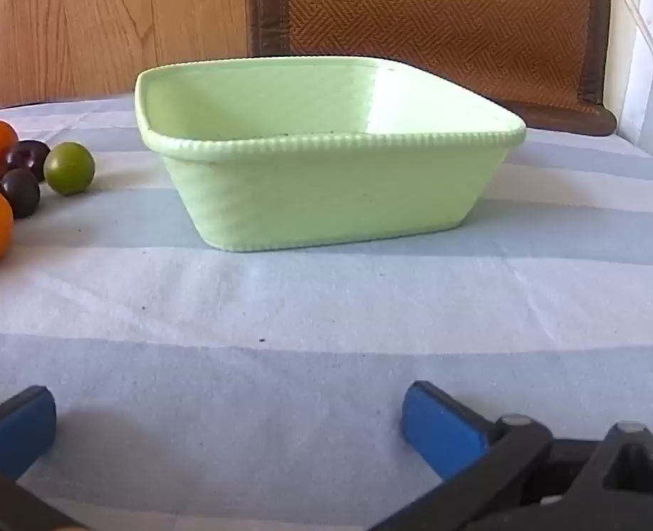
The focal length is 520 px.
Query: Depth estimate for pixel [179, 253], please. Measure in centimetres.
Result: 21.8 cm.
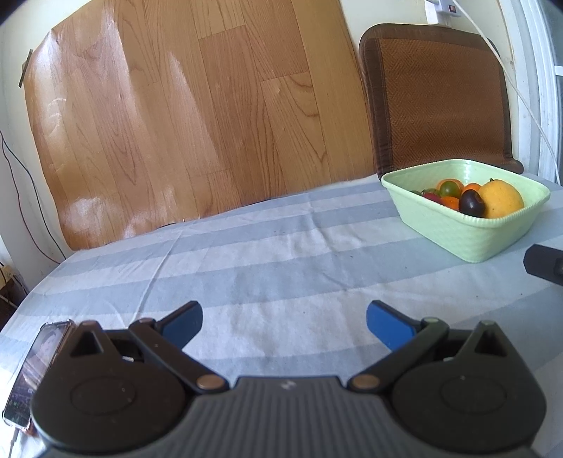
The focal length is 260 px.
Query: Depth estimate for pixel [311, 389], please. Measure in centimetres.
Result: 5.6 cm.
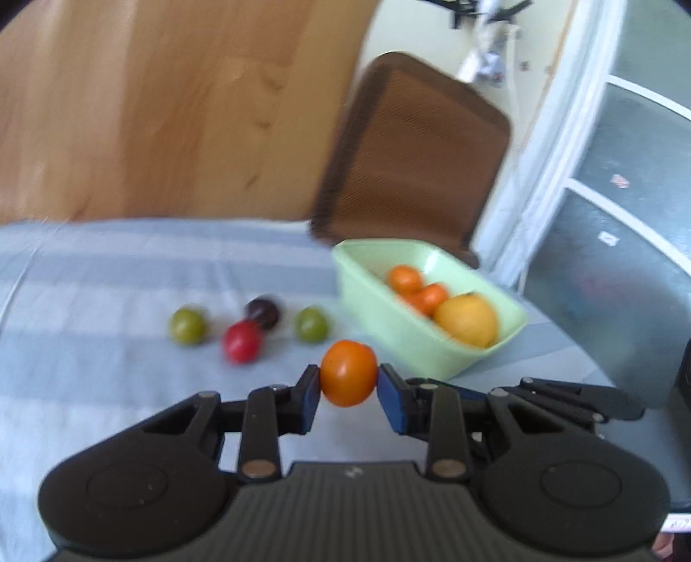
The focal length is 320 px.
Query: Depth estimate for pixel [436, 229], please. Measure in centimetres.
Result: 60.3 cm.
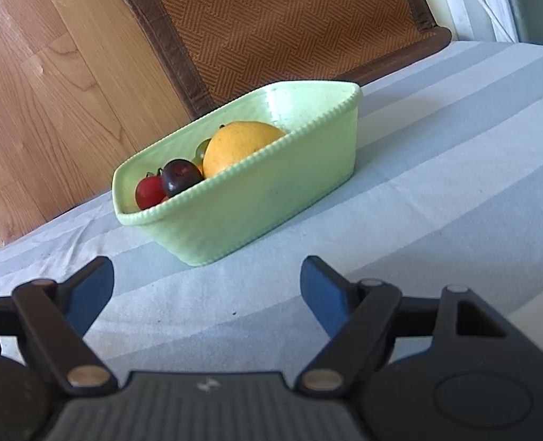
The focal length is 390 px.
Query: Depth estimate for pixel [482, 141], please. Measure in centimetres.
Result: 22.4 cm.
